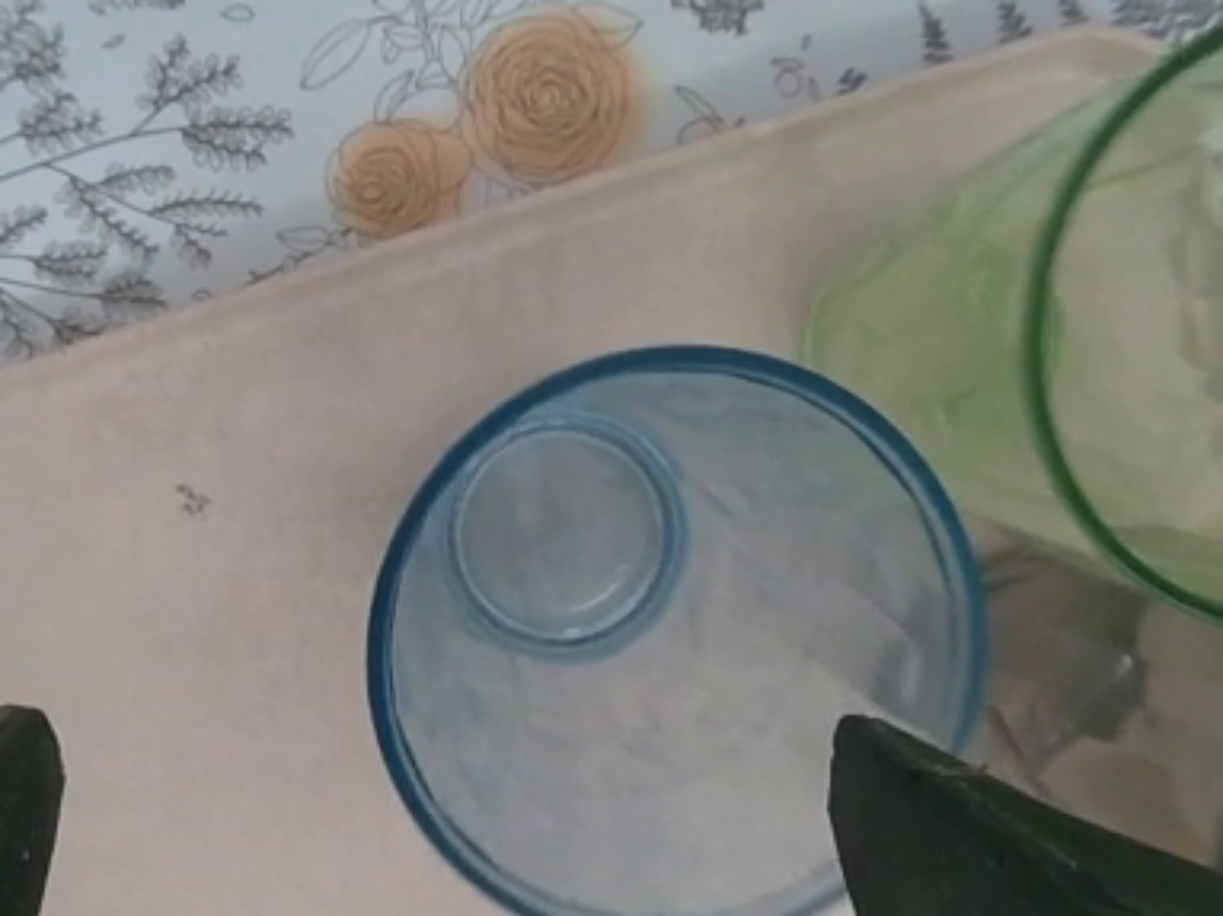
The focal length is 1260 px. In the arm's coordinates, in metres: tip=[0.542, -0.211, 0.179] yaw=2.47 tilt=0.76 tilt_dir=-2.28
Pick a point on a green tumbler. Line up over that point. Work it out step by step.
Green tumbler: pixel (1208, 292)
Spot straight below the gripper: (436, 700)
Offset right in the picture ≈ 0.121 m
Offset up in the picture ≈ 0.058 m
Picture right, in the arm's axes = (cos(yaw), sin(yaw)) = (cos(2.47), sin(2.47)) = (-0.783, 0.622)
Picture up, in the arm's axes = (-sin(yaw), cos(yaw)) = (-0.622, -0.783)
Move = offset right × picture right + offset up × picture up = 0.121 × (-0.783, 0.622) + 0.058 × (-0.622, -0.783) = (-0.131, 0.030) m
Target = tip + move = (0.542, -0.211) + (-0.131, 0.030) = (0.411, -0.181) m
Length of the move = √((-0.131)² + 0.030²) = 0.134 m
Lined up before moving (within 0.02 m)? 0.134 ≥ 0.02, so no
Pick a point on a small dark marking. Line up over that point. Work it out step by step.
Small dark marking: pixel (193, 499)
Spot straight below the gripper: (436, 700)
Offset right in the picture ≈ -0.057 m
Offset up in the picture ≈ 0.021 m
Picture right, in the arm's axes = (cos(yaw), sin(yaw)) = (cos(2.47), sin(2.47)) = (-0.783, 0.622)
Picture up, in the arm's axes = (-sin(yaw), cos(yaw)) = (-0.622, -0.783)
Move = offset right × picture right + offset up × picture up = -0.057 × (-0.783, 0.622) + 0.021 × (-0.622, -0.783) = (0.032, -0.052) m
Target = tip + move = (0.542, -0.211) + (0.032, -0.052) = (0.574, -0.263) m
Length of the move = √(0.032² + (-0.052)²) = 0.061 m
Lined up before moving (within 0.02 m)? 0.061 ≥ 0.02, so no
